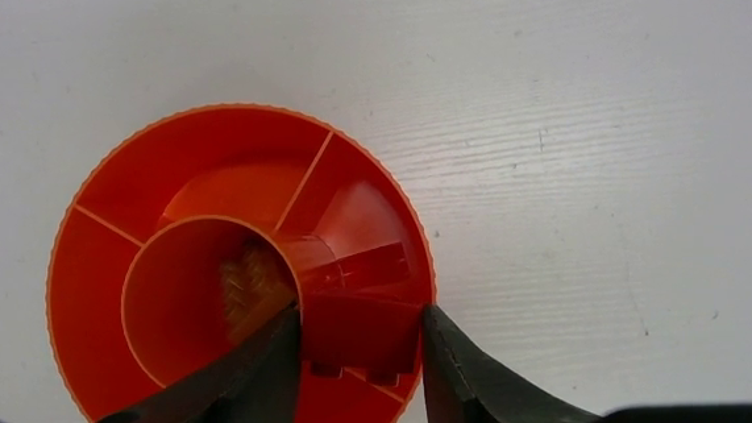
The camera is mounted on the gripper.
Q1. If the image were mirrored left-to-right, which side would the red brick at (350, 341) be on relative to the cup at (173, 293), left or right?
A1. left

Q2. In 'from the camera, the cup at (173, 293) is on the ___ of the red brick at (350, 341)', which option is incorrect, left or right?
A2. right

